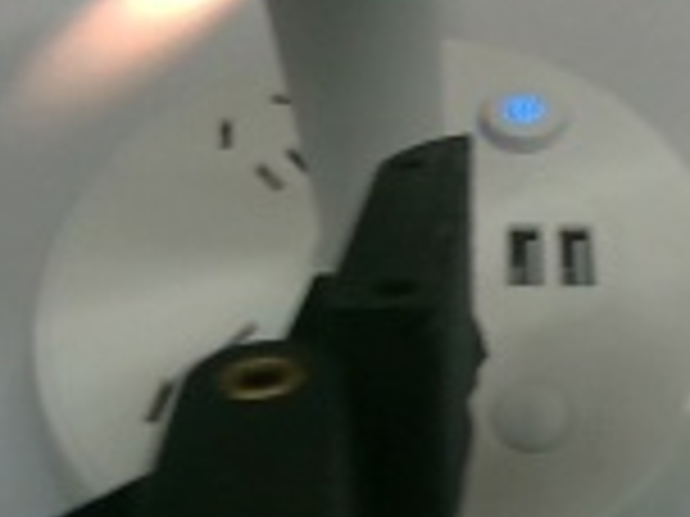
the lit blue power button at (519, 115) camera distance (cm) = 18
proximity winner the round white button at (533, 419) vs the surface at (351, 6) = surface at (351, 6)
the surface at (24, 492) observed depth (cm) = 19
